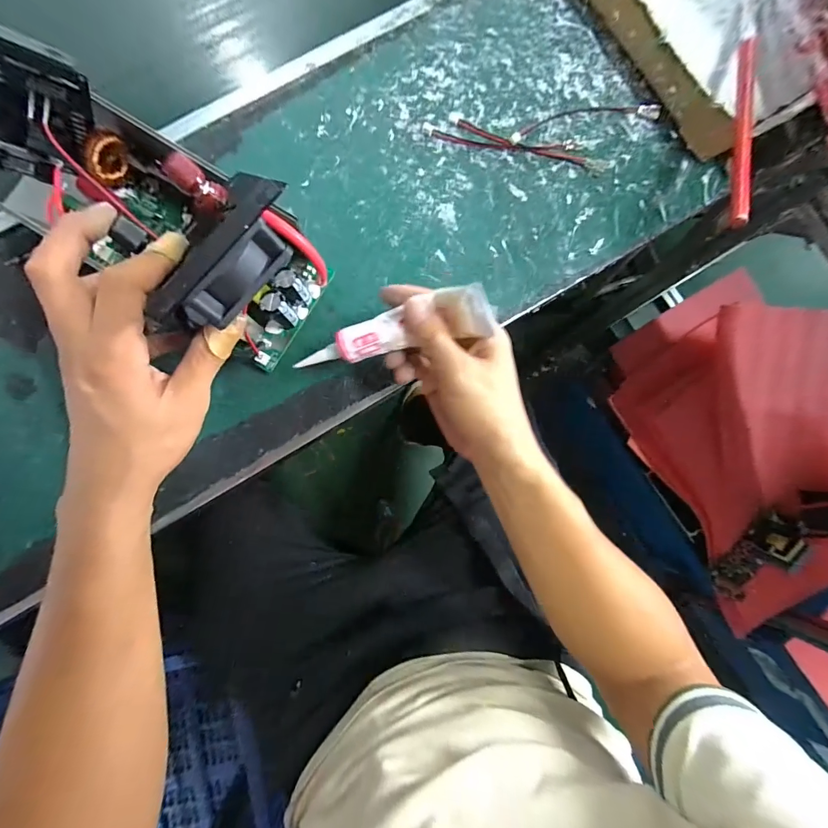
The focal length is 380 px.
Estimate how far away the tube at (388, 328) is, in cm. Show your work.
Edges: (294, 365), (497, 328)
Physical span ≈ 13.8 cm
Span in pixels = sqrt((497 - 294)^2 + (365 - 328)^2) = 206 px
Distance from the camera = focal length * physical span / span in pixels = 380 * 13.8 / 206 = 25.5 cm
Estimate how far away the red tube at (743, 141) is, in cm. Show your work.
Edges: (745, 34), (738, 227)
Physical span ≈ 14.1 cm
Span in pixels = sqrt((745 - 738)^2 + (227 - 34)^2) = 193 px
Distance from the camera = focal length * physical span / span in pixels = 380 * 14.1 / 193 = 27.8 cm
